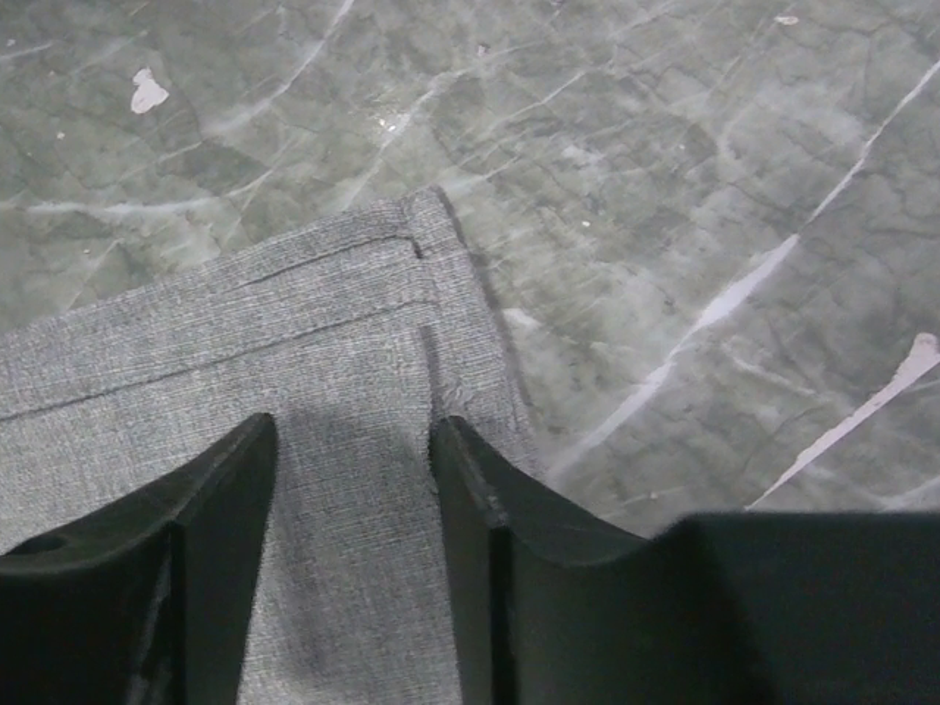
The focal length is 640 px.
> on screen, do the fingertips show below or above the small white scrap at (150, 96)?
below
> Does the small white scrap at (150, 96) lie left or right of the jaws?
left
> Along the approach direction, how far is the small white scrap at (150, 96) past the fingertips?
approx. 8.5 centimetres
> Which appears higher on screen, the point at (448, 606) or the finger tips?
the finger tips
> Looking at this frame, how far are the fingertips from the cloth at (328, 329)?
approx. 2.7 centimetres
